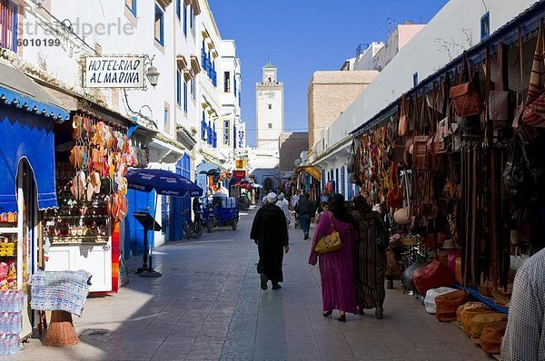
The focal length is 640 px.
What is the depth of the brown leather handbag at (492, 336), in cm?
646.1
